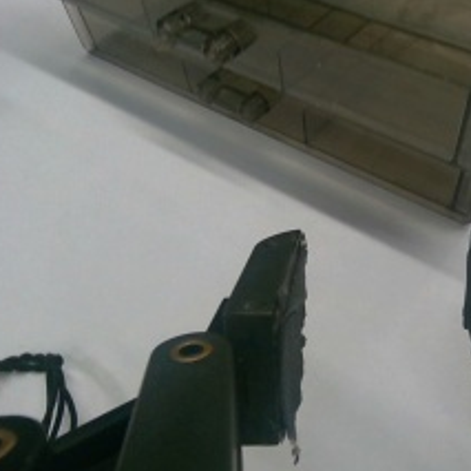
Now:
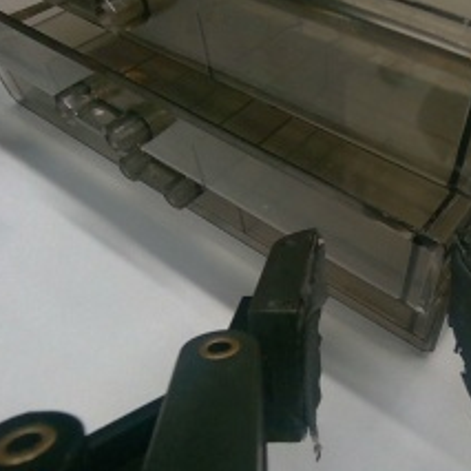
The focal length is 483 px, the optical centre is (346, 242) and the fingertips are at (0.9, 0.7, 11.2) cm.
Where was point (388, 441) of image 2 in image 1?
[436, 299]
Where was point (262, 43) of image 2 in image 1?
out of view
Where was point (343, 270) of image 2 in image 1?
[402, 145]
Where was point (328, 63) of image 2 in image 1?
out of view
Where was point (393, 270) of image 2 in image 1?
[449, 127]
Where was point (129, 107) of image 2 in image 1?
[220, 27]
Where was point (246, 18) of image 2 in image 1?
out of view
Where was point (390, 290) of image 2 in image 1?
[444, 151]
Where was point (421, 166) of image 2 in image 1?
out of view
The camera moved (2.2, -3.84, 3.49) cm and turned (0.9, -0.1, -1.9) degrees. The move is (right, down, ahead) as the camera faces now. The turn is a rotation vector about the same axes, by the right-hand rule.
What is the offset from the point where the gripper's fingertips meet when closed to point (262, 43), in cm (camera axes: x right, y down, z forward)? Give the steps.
Match in image 1: out of view, so can't triangulate
Estimated depth ≈ 11.1 cm
Right of the camera = (x - centre x) × depth / focal length = (262 - 346) × 11.1 / 483 = -1.9 cm
Down from the camera = (y - centre y) × depth / focal length = (43 - 242) × 11.1 / 483 = -4.6 cm
From the fingertips = (right, down, depth) - fingertips = (-1.9, -4.6, 11.1) - (0.9, 0.7, 11.2) = (-2.8, -5.3, -0.1) cm
Between the fingers? no
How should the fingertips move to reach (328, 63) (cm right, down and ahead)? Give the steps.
Match in image 1: out of view, so can't triangulate
Estimated depth ≈ 10.3 cm
Right of the camera = (x - centre x) × depth / focal length = (328 - 346) × 10.3 / 483 = -0.4 cm
Down from the camera = (y - centre y) × depth / focal length = (63 - 242) × 10.3 / 483 = -3.8 cm
From the fingertips = (right, down, depth) - fingertips = (-0.4, -3.8, 10.3) - (0.9, 0.7, 11.2) = (-1.3, -4.5, -0.9) cm
Between the fingers? no
